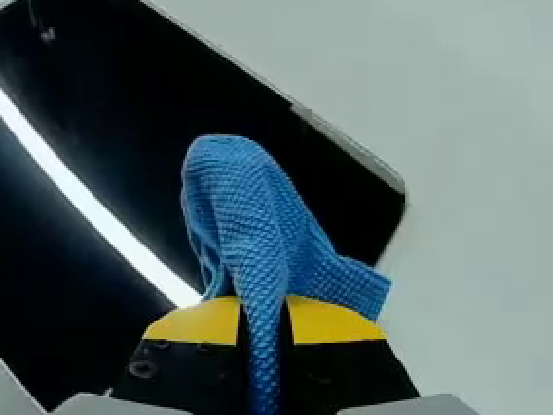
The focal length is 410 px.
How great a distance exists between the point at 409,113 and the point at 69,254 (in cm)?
17.0

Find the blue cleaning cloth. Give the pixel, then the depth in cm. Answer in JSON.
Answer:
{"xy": [263, 250], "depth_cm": 10.9}

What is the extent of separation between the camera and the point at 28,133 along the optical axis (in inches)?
5.67

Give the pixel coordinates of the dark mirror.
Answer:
(82, 149)

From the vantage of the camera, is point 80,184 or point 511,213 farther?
point 511,213

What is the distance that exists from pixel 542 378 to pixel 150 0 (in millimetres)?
278

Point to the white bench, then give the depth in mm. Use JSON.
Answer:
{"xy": [530, 129], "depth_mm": 222}

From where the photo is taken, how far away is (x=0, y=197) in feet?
0.425

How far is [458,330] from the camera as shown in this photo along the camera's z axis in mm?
151

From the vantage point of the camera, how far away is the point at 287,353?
0.096m

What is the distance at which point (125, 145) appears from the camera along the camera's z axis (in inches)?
6.04

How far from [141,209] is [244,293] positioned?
5.8 centimetres

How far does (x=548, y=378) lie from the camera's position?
14.7cm

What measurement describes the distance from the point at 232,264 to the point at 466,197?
127 millimetres

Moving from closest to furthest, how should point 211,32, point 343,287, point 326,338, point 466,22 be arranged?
point 326,338
point 343,287
point 211,32
point 466,22

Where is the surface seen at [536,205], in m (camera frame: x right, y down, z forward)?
(0.141, 0.007, 0.193)

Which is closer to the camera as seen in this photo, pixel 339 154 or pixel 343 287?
pixel 343 287

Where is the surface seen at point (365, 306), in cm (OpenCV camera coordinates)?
(2.9, 3.3, 13.1)

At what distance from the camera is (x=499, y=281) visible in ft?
0.544

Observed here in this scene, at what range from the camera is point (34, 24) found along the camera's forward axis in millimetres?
170
